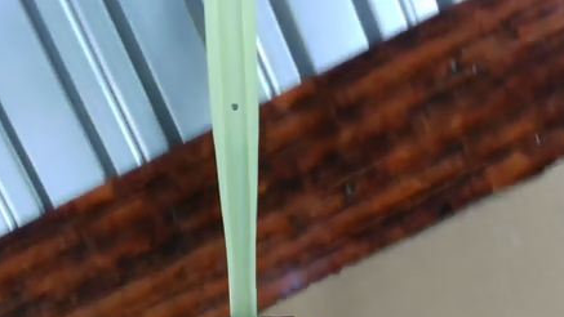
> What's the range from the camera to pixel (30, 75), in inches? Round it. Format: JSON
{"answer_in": 11}
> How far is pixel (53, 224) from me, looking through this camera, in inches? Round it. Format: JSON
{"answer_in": 12}
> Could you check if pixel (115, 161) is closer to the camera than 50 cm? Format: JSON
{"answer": true}
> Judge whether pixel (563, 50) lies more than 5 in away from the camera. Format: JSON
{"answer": true}
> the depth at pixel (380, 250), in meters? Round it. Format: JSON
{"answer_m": 0.31}
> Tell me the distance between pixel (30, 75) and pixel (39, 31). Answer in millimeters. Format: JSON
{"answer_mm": 22}
